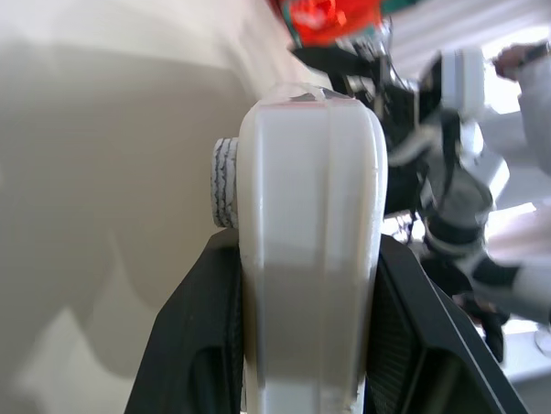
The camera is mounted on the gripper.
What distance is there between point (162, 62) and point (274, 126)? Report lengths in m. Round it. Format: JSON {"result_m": 0.15}
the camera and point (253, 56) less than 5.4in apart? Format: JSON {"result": false}
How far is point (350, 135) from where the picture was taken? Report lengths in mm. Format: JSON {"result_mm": 63}
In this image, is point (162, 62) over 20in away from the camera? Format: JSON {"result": false}
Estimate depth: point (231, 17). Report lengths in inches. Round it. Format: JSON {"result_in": 11}
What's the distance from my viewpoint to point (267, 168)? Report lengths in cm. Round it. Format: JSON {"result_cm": 6}
